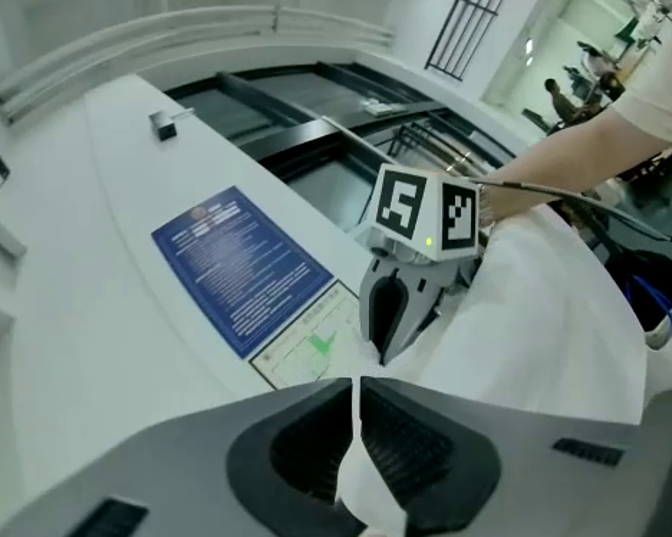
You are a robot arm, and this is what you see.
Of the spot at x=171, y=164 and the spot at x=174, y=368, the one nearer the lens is the spot at x=174, y=368.
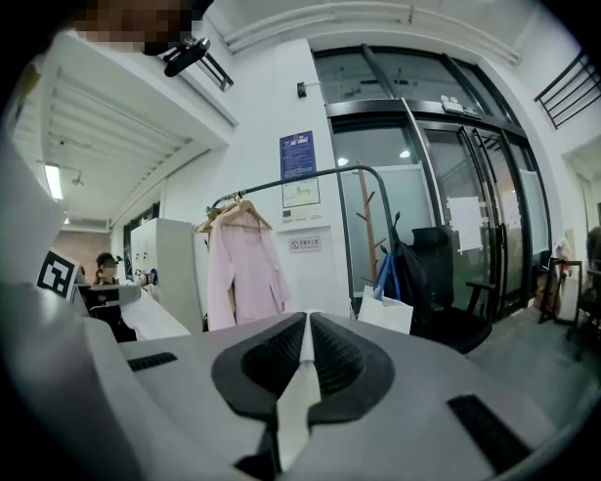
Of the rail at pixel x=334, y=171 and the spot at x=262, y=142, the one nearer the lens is the rail at pixel x=334, y=171.
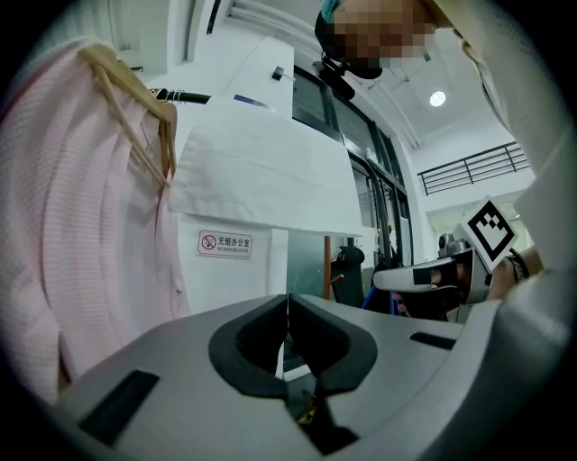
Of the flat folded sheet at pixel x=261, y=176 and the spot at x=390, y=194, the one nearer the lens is the flat folded sheet at pixel x=261, y=176.
